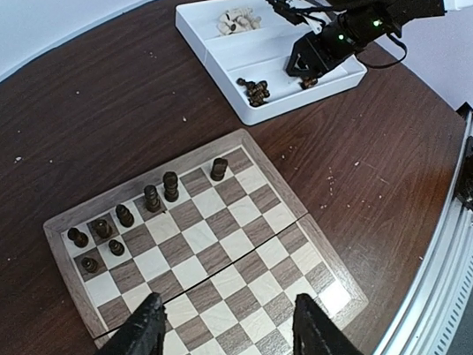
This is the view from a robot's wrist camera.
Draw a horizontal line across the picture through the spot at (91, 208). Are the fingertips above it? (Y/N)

N.

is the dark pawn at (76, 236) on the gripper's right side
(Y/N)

N

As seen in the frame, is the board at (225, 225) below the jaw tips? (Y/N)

N.

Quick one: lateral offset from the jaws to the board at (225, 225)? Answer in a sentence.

The left-right offset of the board at (225, 225) with respect to the end effector is 5 mm left.

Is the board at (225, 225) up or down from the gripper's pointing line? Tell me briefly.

Shift down.

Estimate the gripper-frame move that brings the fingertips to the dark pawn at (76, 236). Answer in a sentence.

Move the gripper 156 mm left, 100 mm down and 146 mm forward.

